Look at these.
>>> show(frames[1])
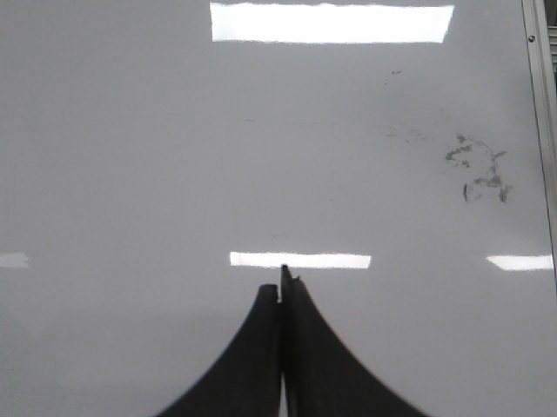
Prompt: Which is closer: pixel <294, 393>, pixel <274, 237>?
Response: pixel <294, 393>

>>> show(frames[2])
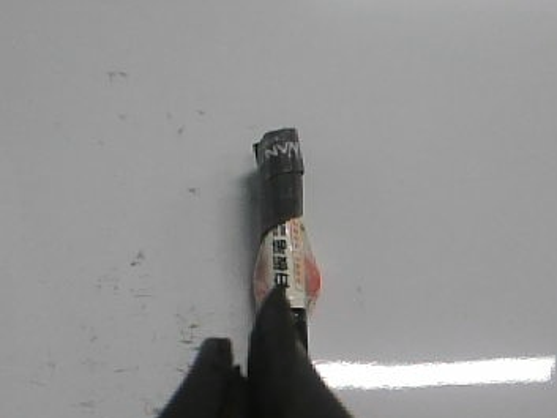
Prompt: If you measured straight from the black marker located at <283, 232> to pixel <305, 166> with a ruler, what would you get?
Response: 4.8 centimeters

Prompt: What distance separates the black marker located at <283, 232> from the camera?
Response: 33.0 centimeters

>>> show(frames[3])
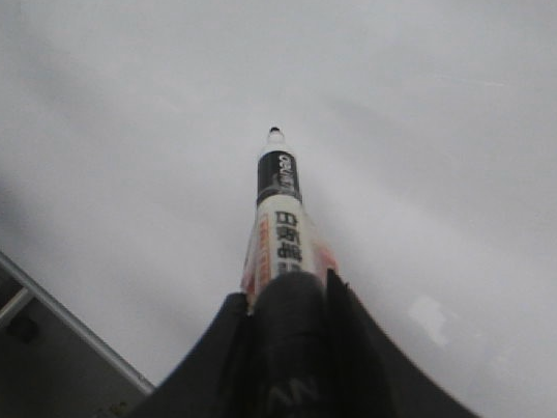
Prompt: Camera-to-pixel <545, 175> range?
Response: 21.4 centimeters

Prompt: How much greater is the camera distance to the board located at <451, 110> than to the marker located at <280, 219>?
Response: 8.1 centimeters

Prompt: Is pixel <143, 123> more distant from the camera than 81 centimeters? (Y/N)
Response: N

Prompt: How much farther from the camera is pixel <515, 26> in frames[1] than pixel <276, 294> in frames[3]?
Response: 28.1 centimeters

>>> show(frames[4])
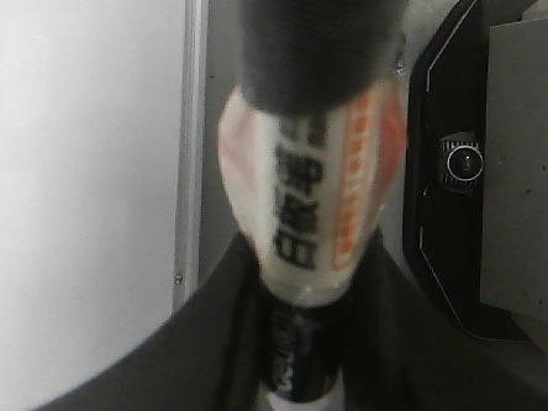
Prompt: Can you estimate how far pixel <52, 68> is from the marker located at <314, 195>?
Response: 24.9 centimeters

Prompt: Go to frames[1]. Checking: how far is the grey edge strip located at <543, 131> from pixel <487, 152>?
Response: 5.2 centimeters

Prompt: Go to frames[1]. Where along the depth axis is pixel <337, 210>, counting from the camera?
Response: 35.2 centimeters

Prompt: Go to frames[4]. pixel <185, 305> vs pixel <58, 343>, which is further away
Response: pixel <58, 343>

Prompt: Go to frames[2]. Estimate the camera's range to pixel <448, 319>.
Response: 35.0 centimeters

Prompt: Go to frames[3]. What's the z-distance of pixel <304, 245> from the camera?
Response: 13.9 centimeters

